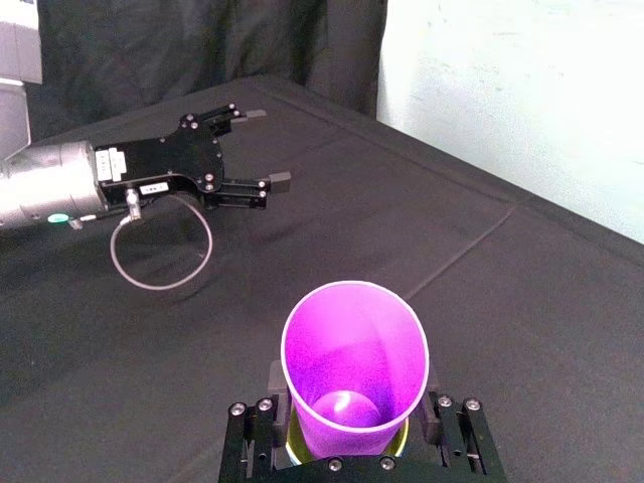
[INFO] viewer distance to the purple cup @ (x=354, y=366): 198 mm
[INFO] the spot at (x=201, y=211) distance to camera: 472 mm
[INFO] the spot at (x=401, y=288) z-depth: 378 mm
